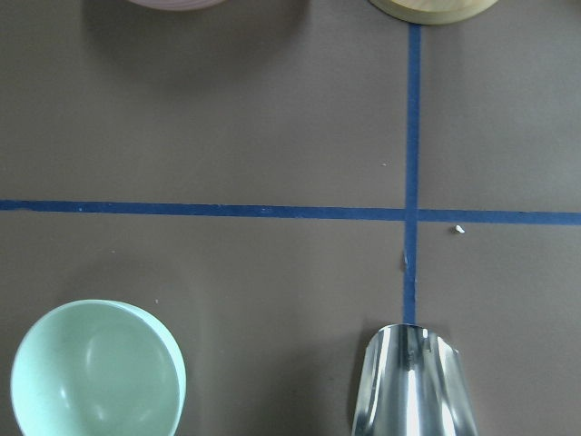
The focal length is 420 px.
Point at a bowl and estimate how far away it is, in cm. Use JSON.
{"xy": [100, 370], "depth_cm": 35.9}
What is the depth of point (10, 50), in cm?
38.3
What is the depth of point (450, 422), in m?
0.318
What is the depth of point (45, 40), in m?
0.380
